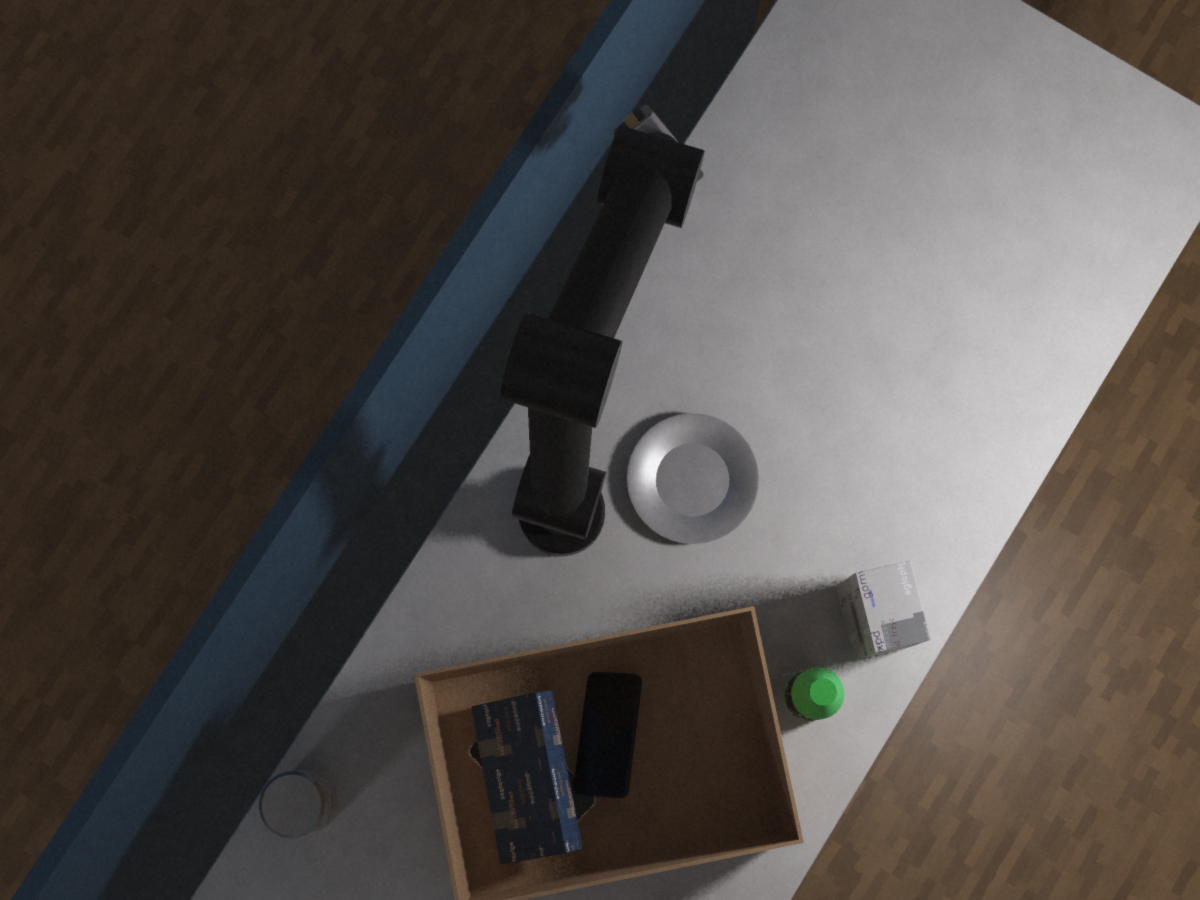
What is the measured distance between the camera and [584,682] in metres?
2.23

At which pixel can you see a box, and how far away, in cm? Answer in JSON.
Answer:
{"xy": [882, 610], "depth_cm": 207.5}

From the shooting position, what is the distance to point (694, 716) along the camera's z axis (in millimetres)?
2224

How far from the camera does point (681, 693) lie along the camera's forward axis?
2.23 m

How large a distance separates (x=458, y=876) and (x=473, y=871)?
120 millimetres

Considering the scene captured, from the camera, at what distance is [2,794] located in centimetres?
286.1

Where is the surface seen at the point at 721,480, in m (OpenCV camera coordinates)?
(0.146, 0.037, 2.267)

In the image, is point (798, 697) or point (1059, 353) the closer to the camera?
point (798, 697)

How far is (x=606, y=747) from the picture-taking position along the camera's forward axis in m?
2.19

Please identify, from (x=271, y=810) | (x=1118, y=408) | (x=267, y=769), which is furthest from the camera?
(x=1118, y=408)

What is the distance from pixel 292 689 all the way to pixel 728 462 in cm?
71.0

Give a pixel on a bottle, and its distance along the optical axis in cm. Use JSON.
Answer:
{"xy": [814, 694], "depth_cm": 208.6}

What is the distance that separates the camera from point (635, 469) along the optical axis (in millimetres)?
2259

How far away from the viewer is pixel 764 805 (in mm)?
2207

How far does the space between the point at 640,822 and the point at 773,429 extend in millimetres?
493

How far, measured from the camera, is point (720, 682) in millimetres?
2230

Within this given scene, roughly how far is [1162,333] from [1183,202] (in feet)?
2.23

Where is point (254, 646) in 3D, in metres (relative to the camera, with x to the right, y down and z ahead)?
(-0.394, 0.224, 2.154)

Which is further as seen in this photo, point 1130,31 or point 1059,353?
point 1130,31
